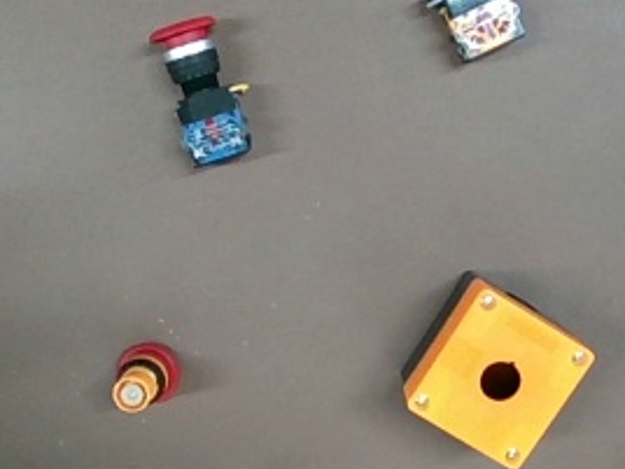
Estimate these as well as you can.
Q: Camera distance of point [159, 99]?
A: 0.524 metres
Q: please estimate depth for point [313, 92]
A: 0.521 metres
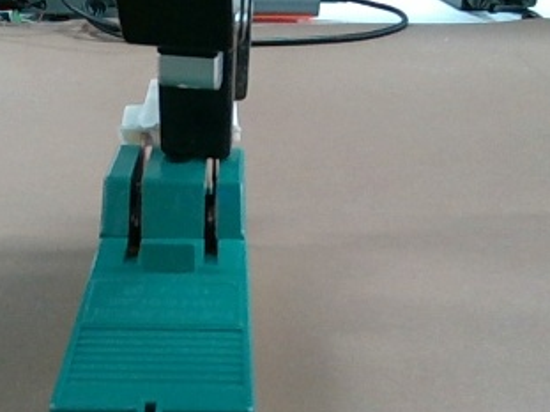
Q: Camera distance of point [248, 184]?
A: 0.307 metres
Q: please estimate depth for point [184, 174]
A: 0.196 metres
